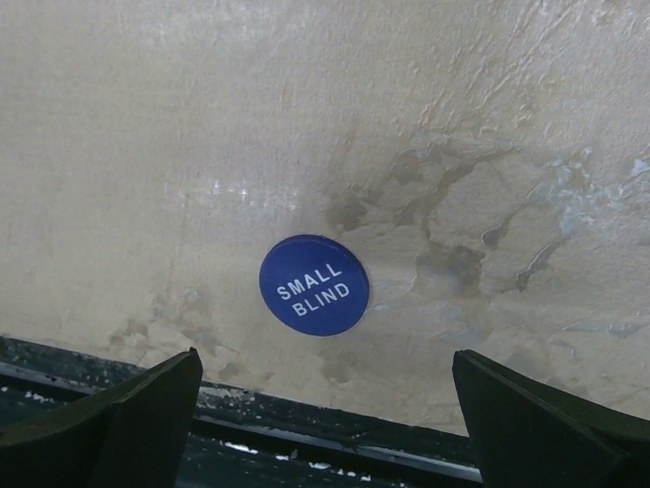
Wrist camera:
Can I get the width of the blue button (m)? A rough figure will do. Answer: 0.05
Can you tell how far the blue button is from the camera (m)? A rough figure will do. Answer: 0.19
